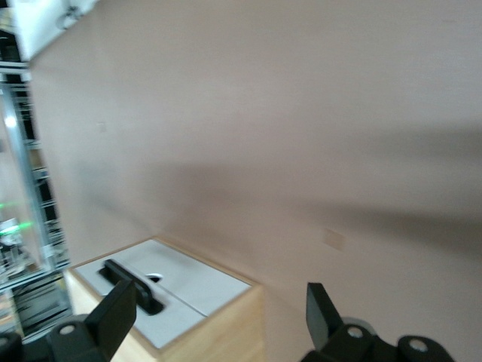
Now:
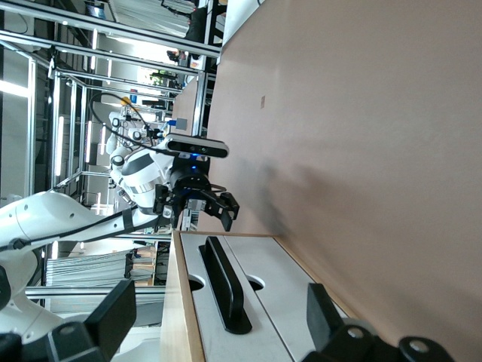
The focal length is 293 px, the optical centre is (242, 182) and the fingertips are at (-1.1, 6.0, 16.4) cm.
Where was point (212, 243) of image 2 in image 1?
[110, 264]
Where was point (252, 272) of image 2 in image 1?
[150, 271]
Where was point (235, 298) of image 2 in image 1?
[148, 293]
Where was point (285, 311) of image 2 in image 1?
[181, 286]
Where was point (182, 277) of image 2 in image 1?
[94, 298]
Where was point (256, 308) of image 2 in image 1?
[162, 293]
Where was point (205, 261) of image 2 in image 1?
[109, 279]
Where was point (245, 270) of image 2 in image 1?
[144, 272]
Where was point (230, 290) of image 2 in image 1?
[140, 290]
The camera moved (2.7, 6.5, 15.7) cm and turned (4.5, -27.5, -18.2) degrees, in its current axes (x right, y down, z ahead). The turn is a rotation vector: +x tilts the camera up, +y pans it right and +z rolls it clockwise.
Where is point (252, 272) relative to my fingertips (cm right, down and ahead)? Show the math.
Match in image 1: (150, 271)
Lens distortion: small, but the shift is too small to rely on once the turn is undone
Estimated depth ≈ 41.1 cm
Right of the camera = (x - centre x) * depth / focal length = (252 - 242) * 41.1 / 293 = 1.4 cm
Down from the camera = (y - centre y) * depth / focal length = (272 - 182) * 41.1 / 293 = 12.6 cm
Offset = (right, down, depth) - fingertips = (1.4, 12.6, 41.1) - (-1.1, 6.0, 16.4) = (2.5, 6.6, 24.7) cm
Between the fingers? no
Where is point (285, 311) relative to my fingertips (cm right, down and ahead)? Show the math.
Match in image 1: (181, 286)
Lens distortion: small
Corrected for the turn = (181, 286) rotated by (-4.5, 27.5, 18.2) degrees = (288, 309)
Parallax in x = 288 - 285 = 3 px, too small to triangulate
Estimated depth ≈ 32.6 cm
Right of the camera ≈ 4.7 cm
Down from the camera ≈ 14.5 cm
Offset = (right, down, depth) - fingertips = (4.7, 14.5, 32.6) - (-1.1, 6.0, 16.4) = (5.8, 8.5, 16.2) cm
Between the fingers? no
